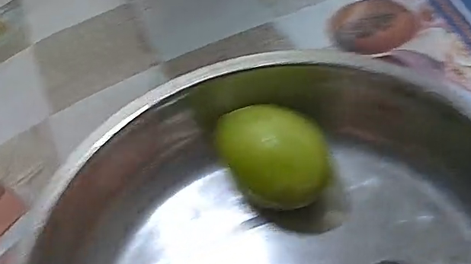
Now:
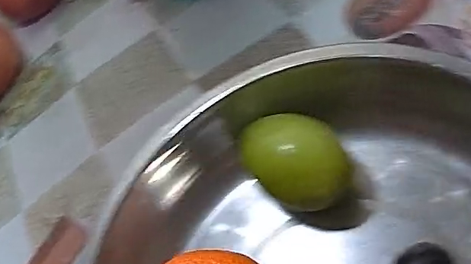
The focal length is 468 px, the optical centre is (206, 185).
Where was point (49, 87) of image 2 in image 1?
[2, 43]
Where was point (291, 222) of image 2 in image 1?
[255, 220]
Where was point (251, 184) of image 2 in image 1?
[219, 175]
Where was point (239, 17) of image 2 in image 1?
[220, 6]
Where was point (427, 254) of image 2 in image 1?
out of view
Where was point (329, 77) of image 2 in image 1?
[316, 81]
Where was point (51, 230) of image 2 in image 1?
out of view
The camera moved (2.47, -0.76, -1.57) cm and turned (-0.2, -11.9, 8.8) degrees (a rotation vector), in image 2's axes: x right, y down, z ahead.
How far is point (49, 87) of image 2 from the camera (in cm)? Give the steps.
Same point in image 1: (2, 43)
Lens distortion: too large to triangulate
Estimated depth ~ 31.5 cm
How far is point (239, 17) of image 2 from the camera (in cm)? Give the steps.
Same point in image 1: (220, 6)
Lens distortion: too large to triangulate
Estimated depth ~ 26.6 cm
